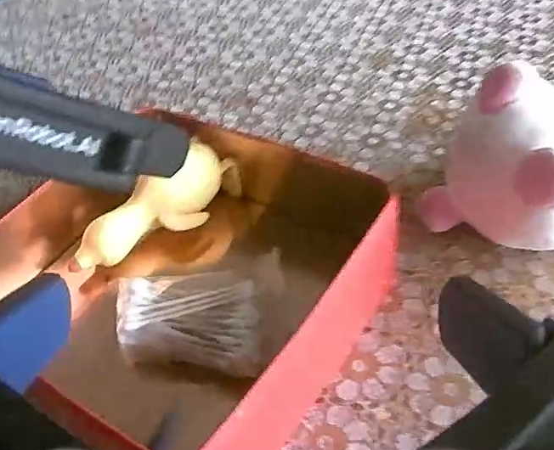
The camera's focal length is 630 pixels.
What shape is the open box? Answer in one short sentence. The open box is rectangular with low, straight sides.
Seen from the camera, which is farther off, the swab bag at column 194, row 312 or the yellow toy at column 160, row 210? yellow toy
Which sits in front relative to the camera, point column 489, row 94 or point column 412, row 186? point column 489, row 94
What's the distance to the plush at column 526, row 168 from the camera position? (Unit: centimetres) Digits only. 31.1
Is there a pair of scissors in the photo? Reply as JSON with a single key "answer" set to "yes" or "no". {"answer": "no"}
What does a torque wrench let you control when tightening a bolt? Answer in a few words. How much turning force is applied
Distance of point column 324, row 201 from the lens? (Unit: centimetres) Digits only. 37.4
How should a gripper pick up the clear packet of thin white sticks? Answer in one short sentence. Grip it gently across its sides so the thin sticks don't bend and the wrapper doesn't tear.
